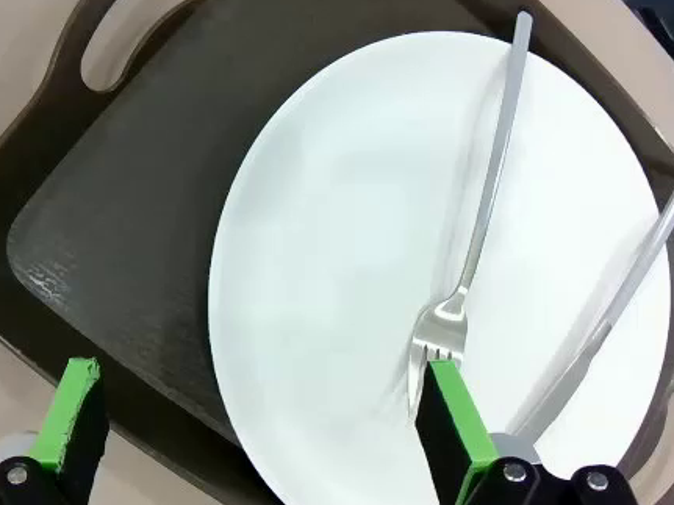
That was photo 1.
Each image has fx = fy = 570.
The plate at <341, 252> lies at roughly 242 millimeters from the camera.
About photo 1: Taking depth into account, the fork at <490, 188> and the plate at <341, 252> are 78 millimeters apart.
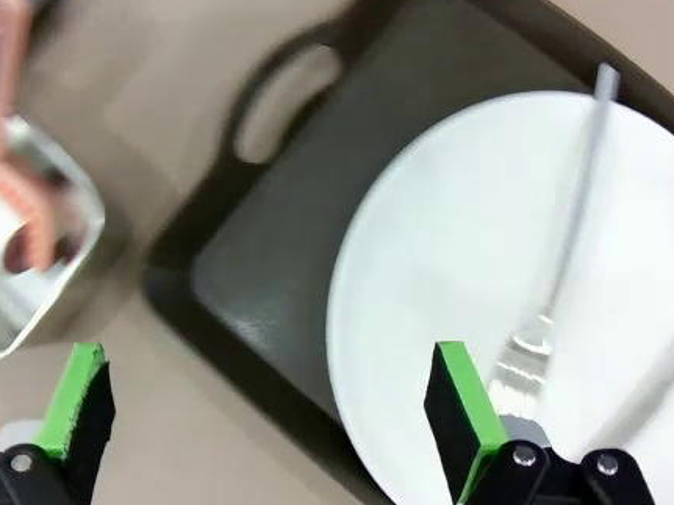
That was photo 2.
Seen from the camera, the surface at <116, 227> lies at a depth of 330 millimeters.
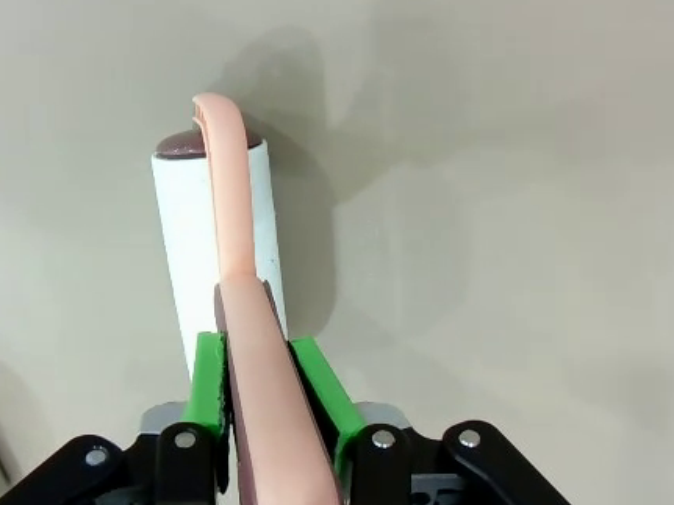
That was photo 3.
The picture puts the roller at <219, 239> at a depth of 171 millimeters.
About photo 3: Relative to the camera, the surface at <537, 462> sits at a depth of 266 millimeters.
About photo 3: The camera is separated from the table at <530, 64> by 192 millimeters.
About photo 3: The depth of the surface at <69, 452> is 93 millimeters.
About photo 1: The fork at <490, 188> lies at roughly 260 millimeters from the camera.
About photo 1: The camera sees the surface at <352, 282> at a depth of 244 millimeters.
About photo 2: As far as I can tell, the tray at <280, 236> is 331 millimeters from the camera.
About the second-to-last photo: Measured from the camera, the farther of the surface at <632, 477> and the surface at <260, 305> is the surface at <260, 305>.
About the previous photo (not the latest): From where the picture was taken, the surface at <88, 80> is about 356 millimeters away.
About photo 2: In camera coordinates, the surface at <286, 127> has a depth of 338 millimeters.
